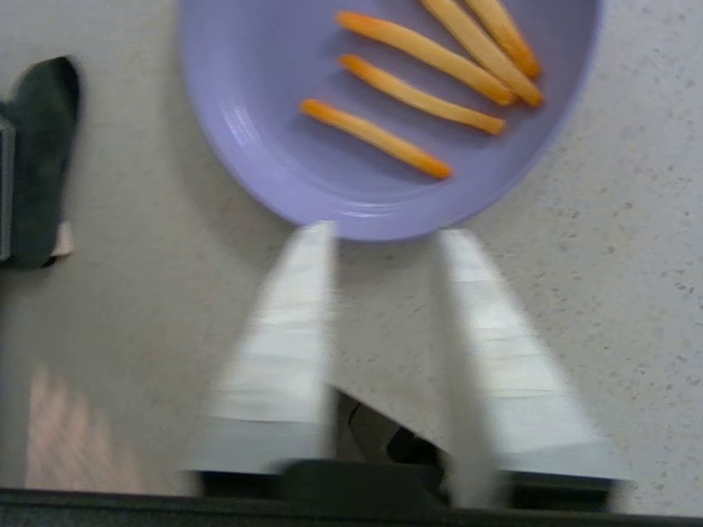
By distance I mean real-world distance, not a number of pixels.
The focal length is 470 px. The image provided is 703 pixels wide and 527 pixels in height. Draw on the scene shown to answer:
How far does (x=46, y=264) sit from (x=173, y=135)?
0.17 meters

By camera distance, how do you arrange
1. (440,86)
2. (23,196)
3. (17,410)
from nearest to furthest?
(440,86)
(23,196)
(17,410)

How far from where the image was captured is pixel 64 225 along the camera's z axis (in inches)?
13.33

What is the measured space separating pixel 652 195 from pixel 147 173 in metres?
0.28

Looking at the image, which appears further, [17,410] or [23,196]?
[17,410]

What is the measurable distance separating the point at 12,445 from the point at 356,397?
0.40 meters

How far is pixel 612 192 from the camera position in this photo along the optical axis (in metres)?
0.22

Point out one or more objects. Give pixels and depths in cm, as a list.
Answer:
- counter [671, 256]: 22.2 cm

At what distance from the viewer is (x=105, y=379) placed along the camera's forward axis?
379mm

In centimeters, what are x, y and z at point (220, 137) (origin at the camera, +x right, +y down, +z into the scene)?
(-7.0, -6.7, 24.9)

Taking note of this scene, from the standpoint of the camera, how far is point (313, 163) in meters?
0.26

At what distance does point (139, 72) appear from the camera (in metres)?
0.27

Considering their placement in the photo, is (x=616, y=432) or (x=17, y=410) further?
(x=17, y=410)

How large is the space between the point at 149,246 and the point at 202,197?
6.1 centimetres

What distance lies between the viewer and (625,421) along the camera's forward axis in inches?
9.90

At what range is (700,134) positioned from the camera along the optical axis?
0.20 meters

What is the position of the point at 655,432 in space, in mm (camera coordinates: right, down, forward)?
(158, 88, 248)

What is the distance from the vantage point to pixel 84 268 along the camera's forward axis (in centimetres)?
34.4
